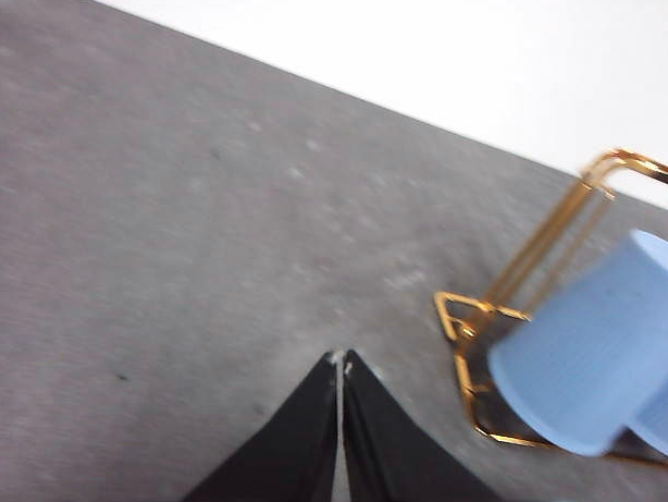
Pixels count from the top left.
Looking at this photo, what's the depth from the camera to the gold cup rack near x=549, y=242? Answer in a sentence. The distance from the camera to the gold cup rack near x=549, y=242 is 0.303 metres.
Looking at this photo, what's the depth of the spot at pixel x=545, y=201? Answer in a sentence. The distance from the camera to the spot at pixel x=545, y=201 is 0.665 metres.
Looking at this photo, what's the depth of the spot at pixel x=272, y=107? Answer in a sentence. The distance from the camera to the spot at pixel x=272, y=107 is 0.572 metres.
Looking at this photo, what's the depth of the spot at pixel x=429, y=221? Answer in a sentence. The distance from the camera to the spot at pixel x=429, y=221 is 0.505 metres.
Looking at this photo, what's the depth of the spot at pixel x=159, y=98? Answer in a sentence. The distance from the camera to the spot at pixel x=159, y=98 is 0.492 metres.
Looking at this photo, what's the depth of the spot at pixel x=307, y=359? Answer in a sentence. The distance from the camera to the spot at pixel x=307, y=359 is 0.312 metres.
